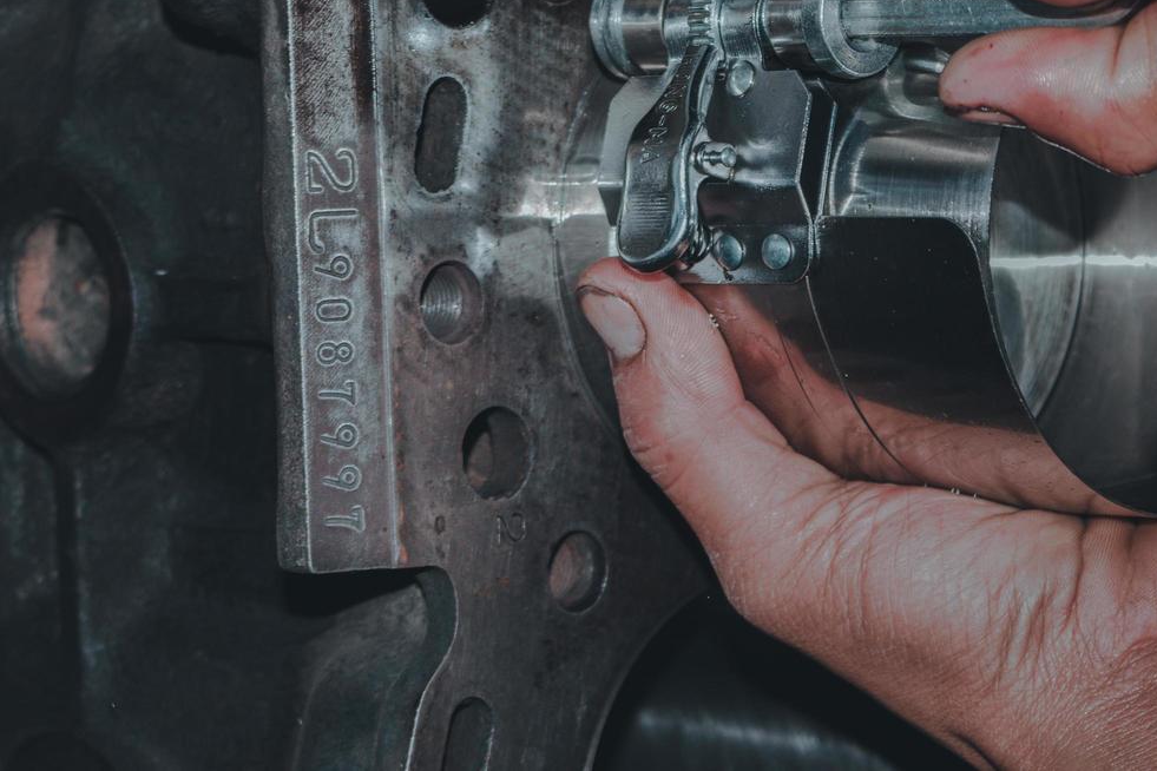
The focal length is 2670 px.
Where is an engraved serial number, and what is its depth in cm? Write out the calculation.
Pixel: (333, 330)
Endpoints: (327, 153), (340, 531)
Apparent span = √((340 − 327)² + (531 − 153)²) = 378 px
Physical span ≈ 8.4 cm
Distance = focal length × physical span / apparent span = 2670 × 8.4 / 378 = 59.3 cm
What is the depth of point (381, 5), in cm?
59.3
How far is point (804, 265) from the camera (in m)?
0.591
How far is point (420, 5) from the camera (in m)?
0.601
